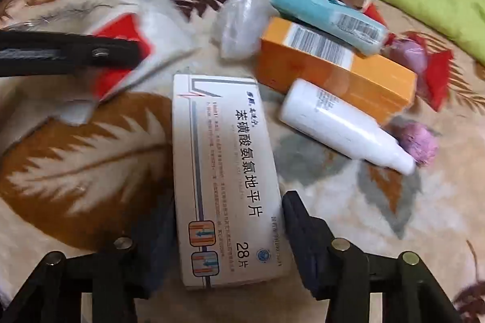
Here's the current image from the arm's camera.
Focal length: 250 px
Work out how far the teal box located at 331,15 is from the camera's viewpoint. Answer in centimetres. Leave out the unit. 12.3
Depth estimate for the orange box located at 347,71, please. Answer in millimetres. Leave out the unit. 127
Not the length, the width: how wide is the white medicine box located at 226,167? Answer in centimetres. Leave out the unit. 5.0
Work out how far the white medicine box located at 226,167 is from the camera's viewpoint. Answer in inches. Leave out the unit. 4.6
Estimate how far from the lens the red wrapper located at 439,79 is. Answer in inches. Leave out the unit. 5.2
